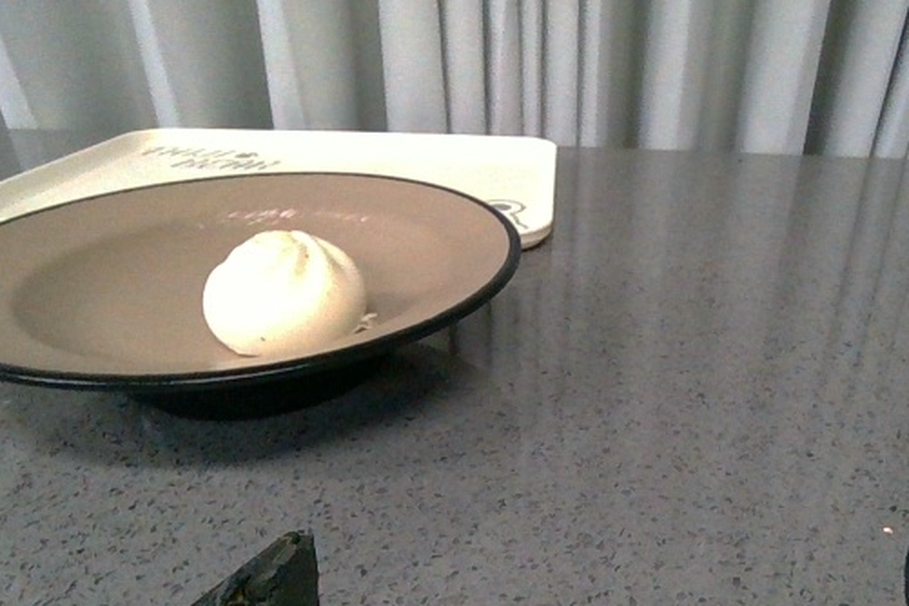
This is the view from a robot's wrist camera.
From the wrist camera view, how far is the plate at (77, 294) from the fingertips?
I'd put it at 11.1 inches.
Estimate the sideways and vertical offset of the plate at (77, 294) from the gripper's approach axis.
The gripper should go 7.7 inches to the left and 1.7 inches down.
